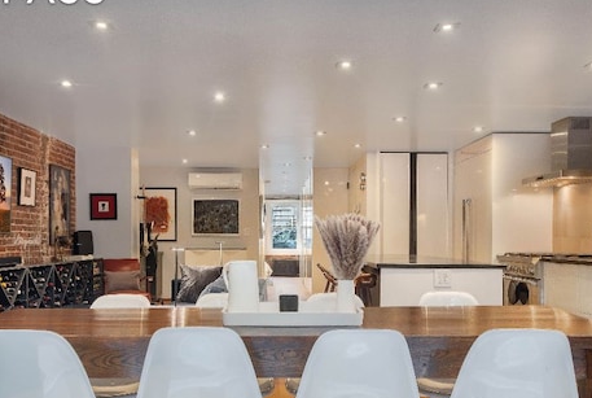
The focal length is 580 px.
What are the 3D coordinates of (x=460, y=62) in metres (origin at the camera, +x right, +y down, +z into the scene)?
(1.15, -0.95, 4.13)

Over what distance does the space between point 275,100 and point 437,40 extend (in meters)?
1.88

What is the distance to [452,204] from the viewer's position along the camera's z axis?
27.7 ft

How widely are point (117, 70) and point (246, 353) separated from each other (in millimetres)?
3106

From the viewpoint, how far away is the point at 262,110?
18.5ft

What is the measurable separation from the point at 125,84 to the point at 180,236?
596cm

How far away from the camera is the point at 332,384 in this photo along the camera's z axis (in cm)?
181

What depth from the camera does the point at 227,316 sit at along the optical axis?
2.14 metres

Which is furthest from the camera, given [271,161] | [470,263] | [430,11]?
[271,161]

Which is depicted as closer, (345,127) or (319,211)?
(345,127)

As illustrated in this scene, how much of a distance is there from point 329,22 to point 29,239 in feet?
15.1

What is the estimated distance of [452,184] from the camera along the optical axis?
8.45 m

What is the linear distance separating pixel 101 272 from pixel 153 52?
4340mm

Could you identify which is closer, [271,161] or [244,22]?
[244,22]

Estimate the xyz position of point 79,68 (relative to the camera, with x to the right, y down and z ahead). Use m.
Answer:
(-1.57, -0.95, 4.23)

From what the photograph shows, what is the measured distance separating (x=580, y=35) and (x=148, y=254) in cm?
719

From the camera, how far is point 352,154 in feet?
28.9

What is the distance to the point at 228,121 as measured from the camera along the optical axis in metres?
6.20

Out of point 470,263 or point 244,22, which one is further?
point 470,263

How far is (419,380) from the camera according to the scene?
256 centimetres

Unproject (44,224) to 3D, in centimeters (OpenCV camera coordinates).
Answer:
(-297, 31, 679)

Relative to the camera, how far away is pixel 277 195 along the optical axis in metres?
10.7

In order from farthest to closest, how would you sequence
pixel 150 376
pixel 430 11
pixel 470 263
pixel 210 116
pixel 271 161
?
pixel 271 161
pixel 210 116
pixel 470 263
pixel 430 11
pixel 150 376
